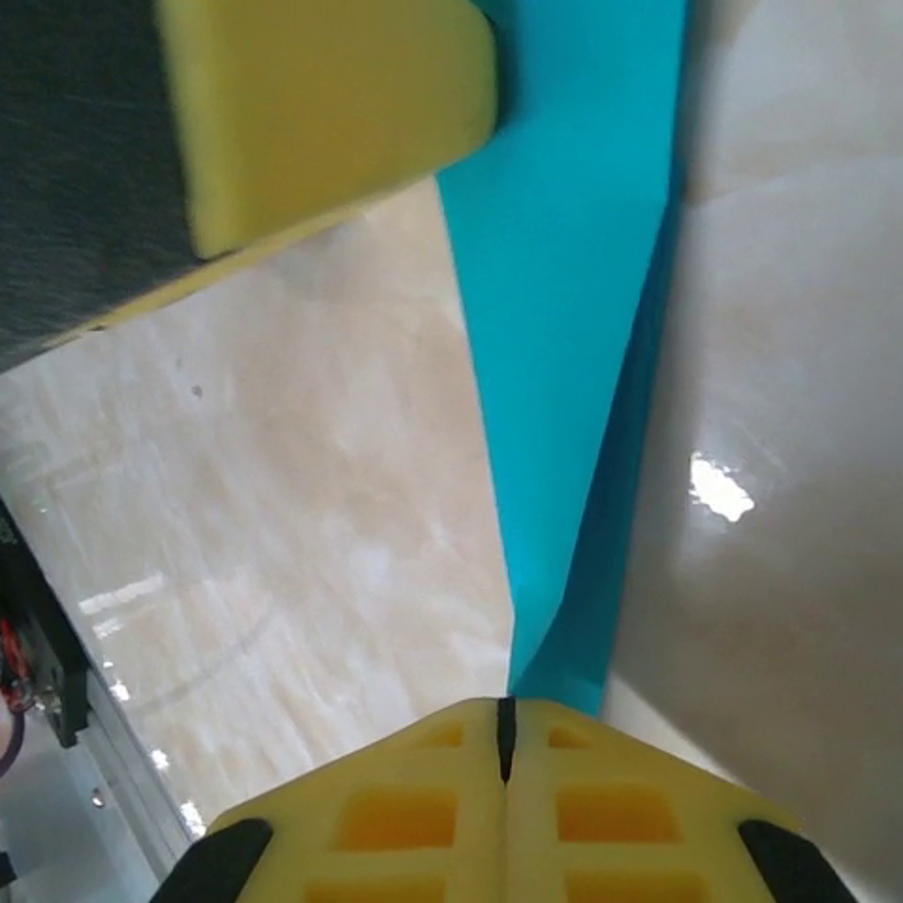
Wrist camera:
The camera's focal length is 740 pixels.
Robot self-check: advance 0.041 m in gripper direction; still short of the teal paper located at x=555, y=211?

No

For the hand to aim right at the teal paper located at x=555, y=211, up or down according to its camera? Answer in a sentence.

To point right at the teal paper located at x=555, y=211, the image-frame shift for the gripper is up.

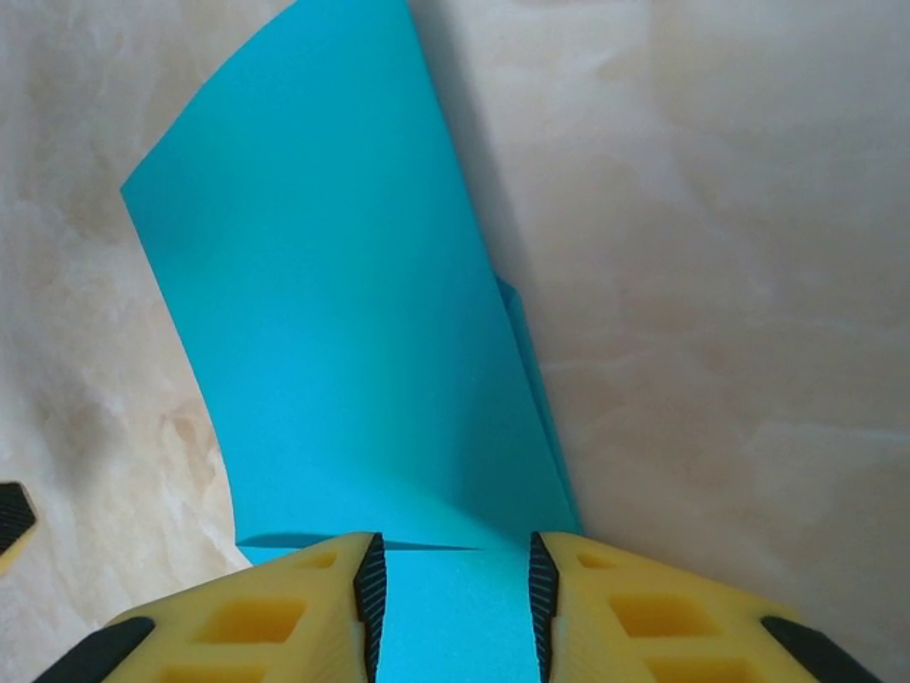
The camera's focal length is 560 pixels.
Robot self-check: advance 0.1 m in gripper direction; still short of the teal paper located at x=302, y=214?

No

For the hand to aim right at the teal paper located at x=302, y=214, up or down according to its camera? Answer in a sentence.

To point right at the teal paper located at x=302, y=214, the image-frame shift for the gripper is up.

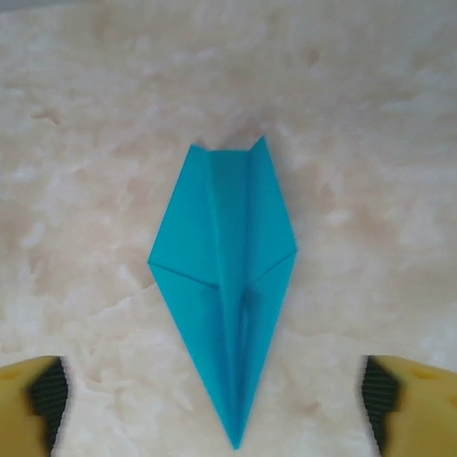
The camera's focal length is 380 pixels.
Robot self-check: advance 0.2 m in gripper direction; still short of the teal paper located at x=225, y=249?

No

